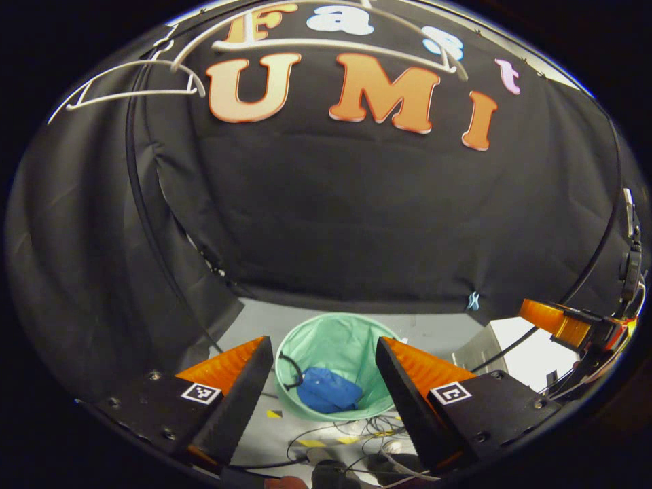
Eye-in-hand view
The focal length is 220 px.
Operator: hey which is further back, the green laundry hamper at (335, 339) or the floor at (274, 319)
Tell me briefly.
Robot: The floor, by depth.
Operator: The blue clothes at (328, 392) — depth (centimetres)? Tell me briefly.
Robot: Roughly 65.5 centimetres from the viewpoint.
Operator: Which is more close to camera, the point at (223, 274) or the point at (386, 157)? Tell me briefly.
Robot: It looks like the point at (386, 157) is nearer.
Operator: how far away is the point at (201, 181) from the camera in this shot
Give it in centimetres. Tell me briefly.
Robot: I'd estimate 72.9 centimetres.
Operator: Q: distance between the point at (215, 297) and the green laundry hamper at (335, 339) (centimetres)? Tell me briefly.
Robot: About 63.2 centimetres.
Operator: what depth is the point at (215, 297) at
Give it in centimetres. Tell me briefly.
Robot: Estimated at 94.7 centimetres.
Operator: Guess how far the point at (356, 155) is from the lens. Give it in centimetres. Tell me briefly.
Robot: It's about 67.3 centimetres away.
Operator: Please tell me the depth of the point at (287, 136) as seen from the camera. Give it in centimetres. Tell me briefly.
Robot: Around 62.4 centimetres.
